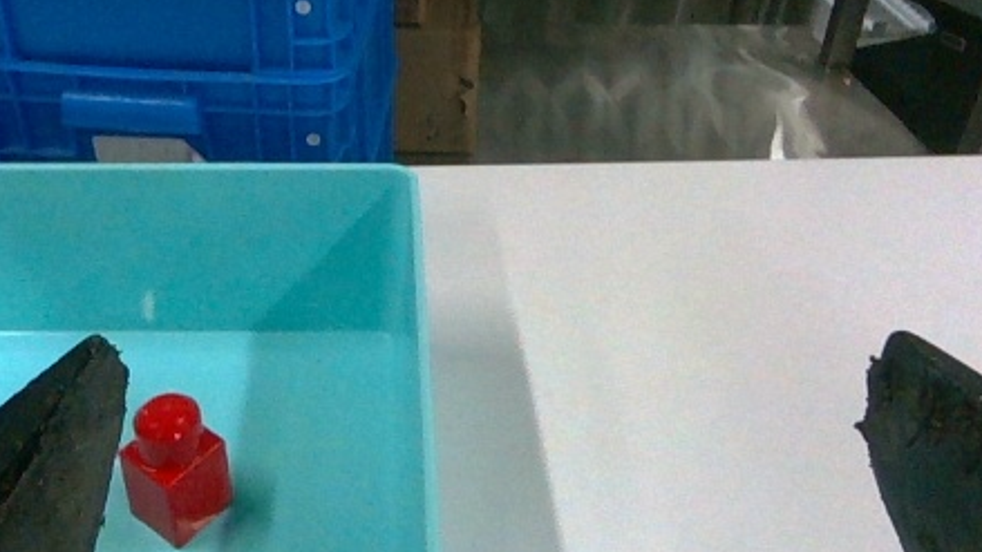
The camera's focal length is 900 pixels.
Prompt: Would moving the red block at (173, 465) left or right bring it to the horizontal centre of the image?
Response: right

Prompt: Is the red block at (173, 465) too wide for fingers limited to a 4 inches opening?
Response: no

